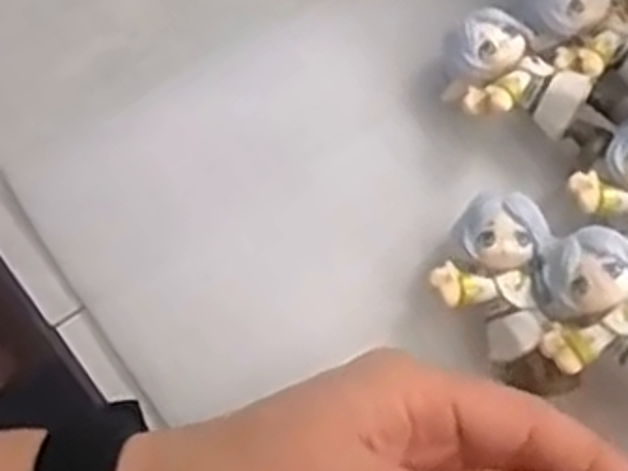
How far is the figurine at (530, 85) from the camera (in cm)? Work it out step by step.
Endpoints: (445, 41), (610, 136)
Actual size ≈ 6.2 cm
Apparent size = √((610 − 445)² + (136 − 41)²) = 190 px
Focal length ≈ 1140 px
Distance from the camera = focal length × actual size ÷ apparent size = 1140 × 6.2 ÷ 190 = 37.2 cm
